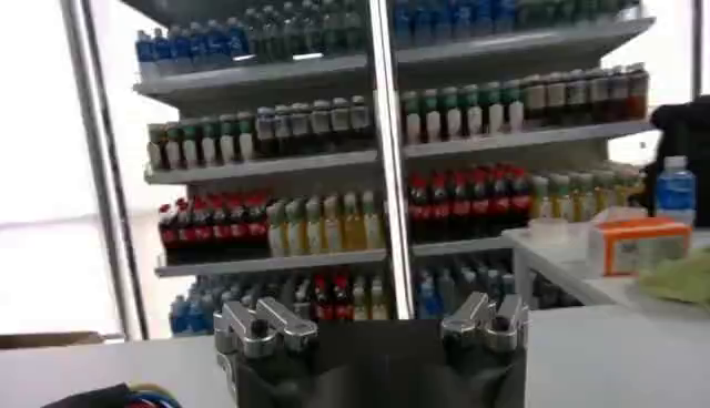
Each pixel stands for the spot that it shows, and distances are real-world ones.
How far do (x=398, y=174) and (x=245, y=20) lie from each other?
85.1 centimetres

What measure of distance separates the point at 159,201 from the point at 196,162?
0.790 m

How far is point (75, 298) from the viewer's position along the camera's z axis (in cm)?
218.0

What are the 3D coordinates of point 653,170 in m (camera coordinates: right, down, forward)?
(0.866, -0.120, 1.068)

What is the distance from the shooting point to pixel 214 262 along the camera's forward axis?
137.2 centimetres

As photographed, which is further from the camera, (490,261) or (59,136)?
(59,136)

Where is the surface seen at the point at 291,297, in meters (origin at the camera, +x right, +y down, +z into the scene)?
(-0.259, 0.328, 1.396)

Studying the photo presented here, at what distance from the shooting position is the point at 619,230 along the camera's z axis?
70.0 centimetres

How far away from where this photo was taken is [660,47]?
1.641 m

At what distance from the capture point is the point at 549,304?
130.8cm

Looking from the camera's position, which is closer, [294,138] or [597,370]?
[597,370]

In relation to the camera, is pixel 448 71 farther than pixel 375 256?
Yes

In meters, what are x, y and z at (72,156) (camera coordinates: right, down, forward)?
(-1.614, -0.305, 2.046)

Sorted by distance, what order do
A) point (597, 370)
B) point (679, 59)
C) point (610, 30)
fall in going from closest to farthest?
point (597, 370), point (610, 30), point (679, 59)

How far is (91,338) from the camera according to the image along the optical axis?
1.963 metres

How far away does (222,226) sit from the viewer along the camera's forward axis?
1.380 metres

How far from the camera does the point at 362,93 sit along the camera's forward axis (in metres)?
1.590

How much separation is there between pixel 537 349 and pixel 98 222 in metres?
2.351

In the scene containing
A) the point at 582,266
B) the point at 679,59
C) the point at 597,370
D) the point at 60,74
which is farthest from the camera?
the point at 60,74

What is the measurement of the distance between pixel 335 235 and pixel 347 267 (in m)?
0.209

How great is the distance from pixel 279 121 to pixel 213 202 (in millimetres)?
429

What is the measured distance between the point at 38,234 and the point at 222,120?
5.356ft

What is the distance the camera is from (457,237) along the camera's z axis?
1.321m
